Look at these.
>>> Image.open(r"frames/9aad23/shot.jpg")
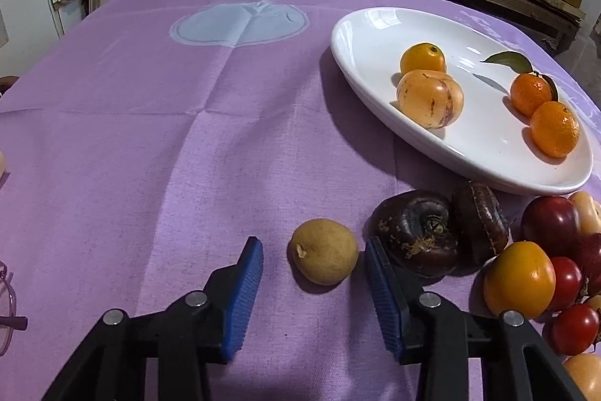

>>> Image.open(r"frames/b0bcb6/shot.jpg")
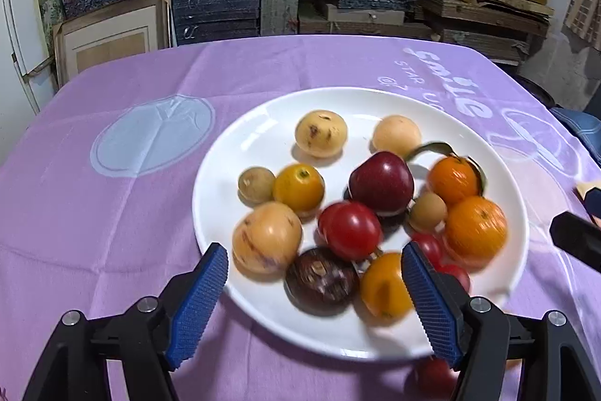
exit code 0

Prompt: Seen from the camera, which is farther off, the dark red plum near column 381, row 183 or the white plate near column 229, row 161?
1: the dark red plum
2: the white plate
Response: 2

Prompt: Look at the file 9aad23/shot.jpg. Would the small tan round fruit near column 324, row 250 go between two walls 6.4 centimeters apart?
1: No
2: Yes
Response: 2

